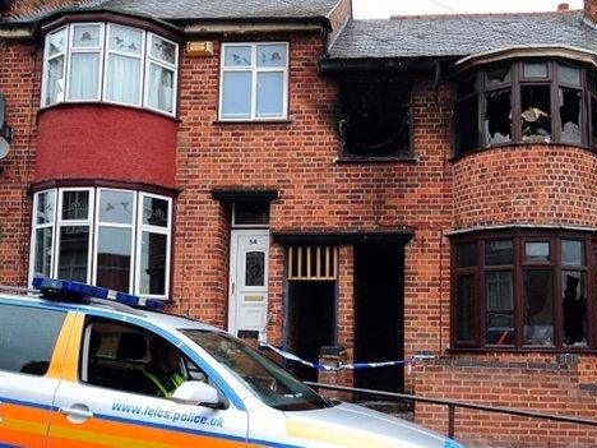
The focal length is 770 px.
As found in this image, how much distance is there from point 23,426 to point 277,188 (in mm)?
9023

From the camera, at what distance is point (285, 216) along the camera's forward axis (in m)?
13.4

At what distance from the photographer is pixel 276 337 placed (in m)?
13.1

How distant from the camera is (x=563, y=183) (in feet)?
40.2

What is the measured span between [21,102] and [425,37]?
7.80 metres

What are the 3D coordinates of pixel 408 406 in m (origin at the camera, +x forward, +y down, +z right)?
(11.77, 2.80, 1.69)

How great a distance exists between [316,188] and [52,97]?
16.4 ft

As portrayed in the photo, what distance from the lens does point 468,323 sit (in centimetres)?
1254

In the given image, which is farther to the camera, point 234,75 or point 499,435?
point 234,75

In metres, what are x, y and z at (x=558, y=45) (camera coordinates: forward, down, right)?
(12.40, -2.89, 4.20)

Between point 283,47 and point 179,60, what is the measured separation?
1.93m

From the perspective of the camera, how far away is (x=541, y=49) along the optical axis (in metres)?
12.4

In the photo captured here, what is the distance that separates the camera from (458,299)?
12.7m

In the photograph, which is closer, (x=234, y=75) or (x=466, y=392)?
(x=466, y=392)

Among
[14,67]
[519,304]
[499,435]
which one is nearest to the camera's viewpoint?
[499,435]

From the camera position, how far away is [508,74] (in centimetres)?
1267

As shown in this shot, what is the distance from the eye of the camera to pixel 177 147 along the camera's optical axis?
13758mm

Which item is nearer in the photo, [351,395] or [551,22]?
[351,395]

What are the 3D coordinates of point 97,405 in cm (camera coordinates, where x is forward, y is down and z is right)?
(479, 113, -126)

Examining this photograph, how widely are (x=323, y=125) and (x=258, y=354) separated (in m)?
8.34

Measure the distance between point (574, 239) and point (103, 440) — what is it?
9.49m

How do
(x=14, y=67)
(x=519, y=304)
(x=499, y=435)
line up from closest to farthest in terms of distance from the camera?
(x=499, y=435)
(x=519, y=304)
(x=14, y=67)

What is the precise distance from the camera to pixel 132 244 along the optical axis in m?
12.9
